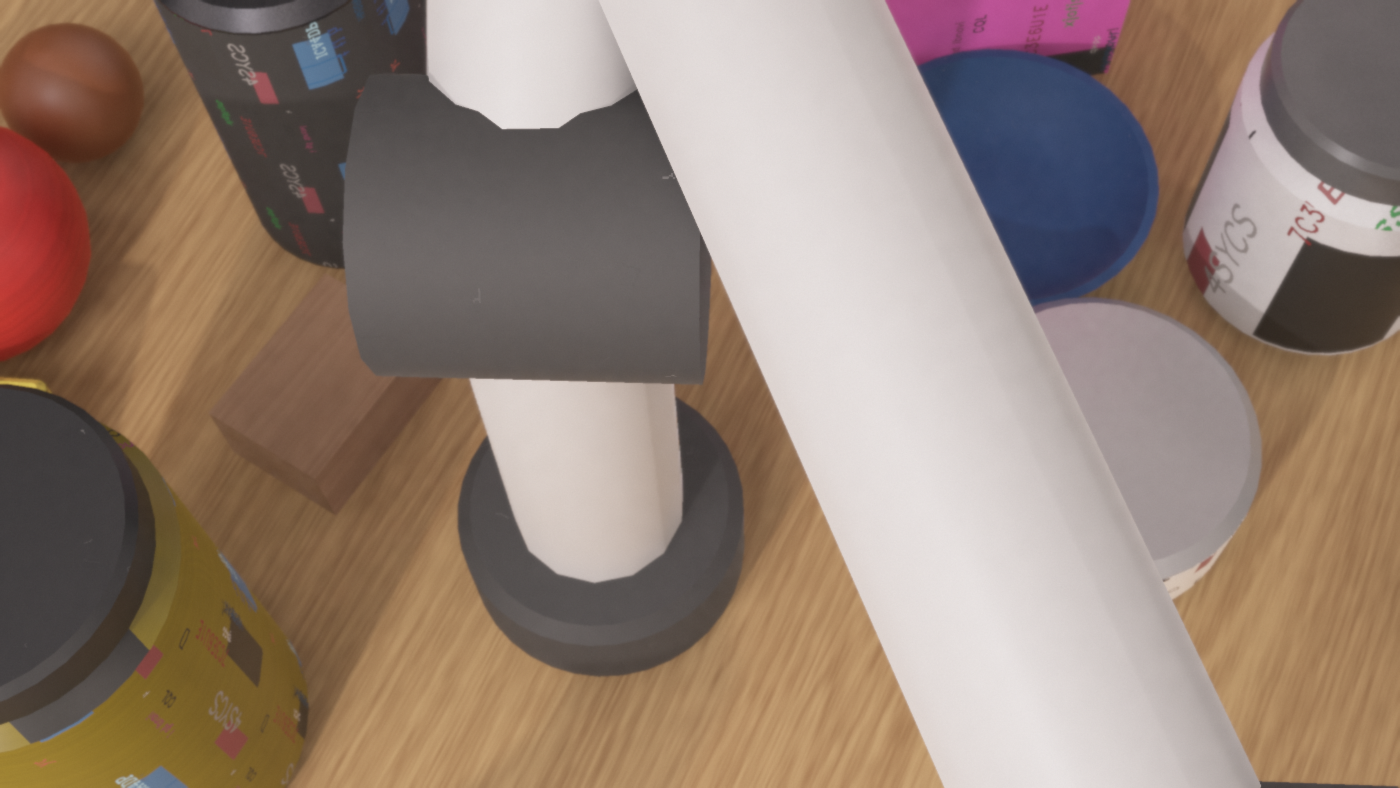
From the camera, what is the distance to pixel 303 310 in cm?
48.7

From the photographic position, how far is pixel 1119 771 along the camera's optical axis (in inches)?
9.61

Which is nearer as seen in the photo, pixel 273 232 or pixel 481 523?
pixel 481 523

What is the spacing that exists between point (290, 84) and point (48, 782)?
0.181 m

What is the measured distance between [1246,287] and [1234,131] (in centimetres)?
4.8

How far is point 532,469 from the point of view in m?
0.380

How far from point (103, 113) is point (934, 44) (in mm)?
252

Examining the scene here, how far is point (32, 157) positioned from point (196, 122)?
7.5 cm

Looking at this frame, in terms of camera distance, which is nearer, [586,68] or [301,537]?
[586,68]

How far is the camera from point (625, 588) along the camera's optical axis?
1.441 feet

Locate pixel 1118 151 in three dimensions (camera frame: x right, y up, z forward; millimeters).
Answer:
(126, 73, 515)

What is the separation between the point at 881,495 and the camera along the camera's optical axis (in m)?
0.259

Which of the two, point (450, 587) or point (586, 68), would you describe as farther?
point (450, 587)

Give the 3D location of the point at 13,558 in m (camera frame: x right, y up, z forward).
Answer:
(-0.134, -0.032, 0.334)

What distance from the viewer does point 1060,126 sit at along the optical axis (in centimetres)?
52.7

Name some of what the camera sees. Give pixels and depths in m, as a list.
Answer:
- block [317, 403]: 0.474 m

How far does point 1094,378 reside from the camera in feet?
1.517

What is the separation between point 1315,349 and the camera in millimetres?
493
